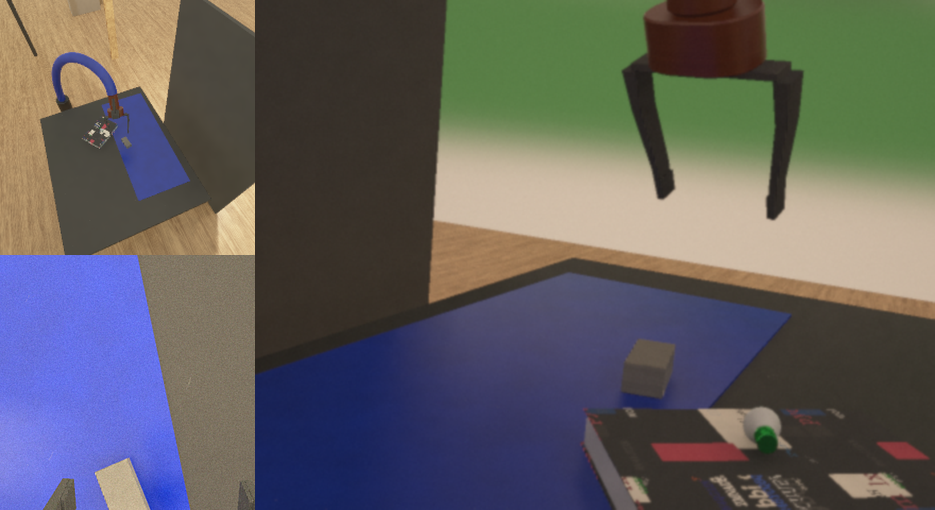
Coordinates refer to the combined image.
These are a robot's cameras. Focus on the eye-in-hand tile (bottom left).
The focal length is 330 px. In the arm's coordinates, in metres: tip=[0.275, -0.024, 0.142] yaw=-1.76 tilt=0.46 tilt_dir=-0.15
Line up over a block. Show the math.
Block: at (125, 498)
Going straight down, the gripper lands at: (159, 472)
Error right in the image ≈ -0.029 m
Error up in the image ≈ -0.021 m
Image right, in the arm's axes = (cos(yaw), sin(yaw)) = (cos(-1.76), sin(-1.76)) = (-0.188, -0.982)
Image up, in the arm's axes = (-sin(yaw), cos(yaw)) = (0.982, -0.188)
Move = error right × image right + error up × image up = -0.029 × (-0.188, -0.982) + (-0.021) × (0.982, -0.188) = (-0.015, 0.032) m
New position = tip + move = (0.275, -0.024) + (-0.015, 0.032) = (0.260, 0.008) m
Distance to move = √((-0.015)² + 0.032²) = 0.035 m
Lined up before moving (within 0.02 m)? 0.035 ≥ 0.02, so no
